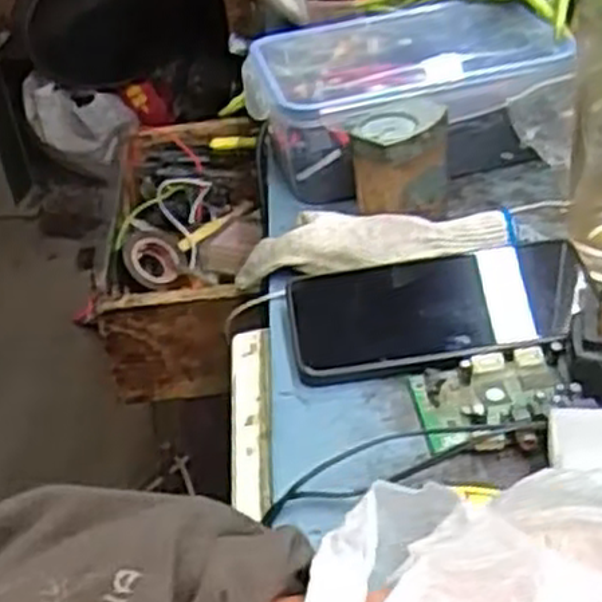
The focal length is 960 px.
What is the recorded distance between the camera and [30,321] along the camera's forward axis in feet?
6.873

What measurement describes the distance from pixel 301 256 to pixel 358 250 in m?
0.034

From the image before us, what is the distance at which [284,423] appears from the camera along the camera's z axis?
1.612ft

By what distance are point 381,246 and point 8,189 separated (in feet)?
6.606

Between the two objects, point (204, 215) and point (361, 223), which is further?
point (204, 215)

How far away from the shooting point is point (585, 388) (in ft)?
1.495

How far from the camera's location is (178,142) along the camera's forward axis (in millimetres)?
967

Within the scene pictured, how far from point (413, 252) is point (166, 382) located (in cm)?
28.2

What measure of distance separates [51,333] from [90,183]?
365 millimetres

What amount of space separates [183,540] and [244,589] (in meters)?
0.028

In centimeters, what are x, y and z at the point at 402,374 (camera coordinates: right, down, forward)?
(5.1, 3.7, 49.4)

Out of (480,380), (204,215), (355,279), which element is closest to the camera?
(480,380)

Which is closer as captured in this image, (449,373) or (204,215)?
(449,373)

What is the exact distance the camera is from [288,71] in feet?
2.335

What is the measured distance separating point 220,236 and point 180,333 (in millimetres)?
118

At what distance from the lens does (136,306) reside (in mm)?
722

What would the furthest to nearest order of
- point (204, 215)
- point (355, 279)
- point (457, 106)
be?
1. point (204, 215)
2. point (457, 106)
3. point (355, 279)

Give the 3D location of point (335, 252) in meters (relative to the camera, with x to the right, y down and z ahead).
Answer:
(0.020, -0.028, 0.562)

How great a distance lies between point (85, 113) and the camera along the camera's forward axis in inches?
80.03

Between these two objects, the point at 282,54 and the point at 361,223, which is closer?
the point at 361,223

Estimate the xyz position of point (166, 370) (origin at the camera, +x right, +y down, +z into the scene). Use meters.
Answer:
(-0.105, 0.054, 0.755)

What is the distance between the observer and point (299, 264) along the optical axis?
1.848 feet

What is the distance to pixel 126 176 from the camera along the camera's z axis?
0.922 metres
